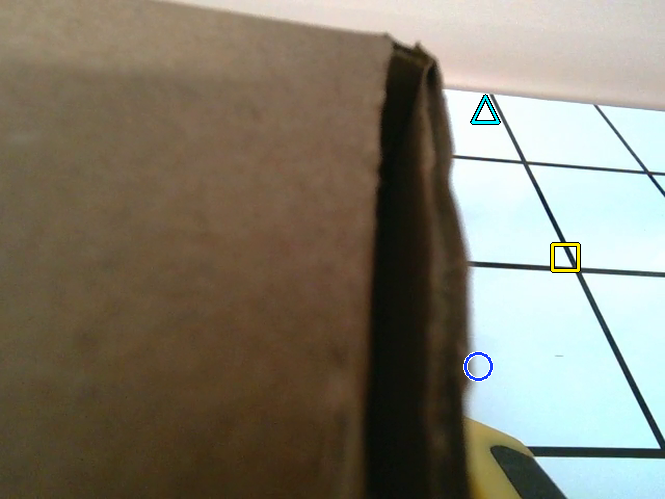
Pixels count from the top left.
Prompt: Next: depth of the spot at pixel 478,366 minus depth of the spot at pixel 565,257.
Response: -5.2cm

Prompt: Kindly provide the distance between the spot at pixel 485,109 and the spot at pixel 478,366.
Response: 23.9cm

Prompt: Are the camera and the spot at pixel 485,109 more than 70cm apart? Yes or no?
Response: no

